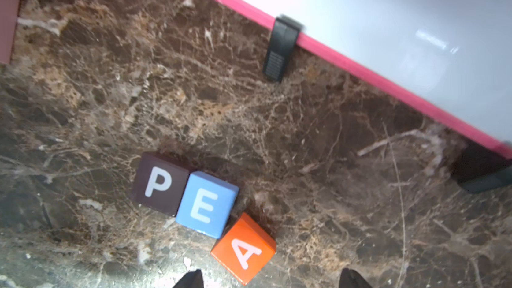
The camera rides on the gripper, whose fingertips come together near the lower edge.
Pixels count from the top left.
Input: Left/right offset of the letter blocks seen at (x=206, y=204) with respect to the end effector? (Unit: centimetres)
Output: 3.8 left
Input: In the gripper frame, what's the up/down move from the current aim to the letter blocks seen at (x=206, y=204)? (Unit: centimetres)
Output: 1.2 up
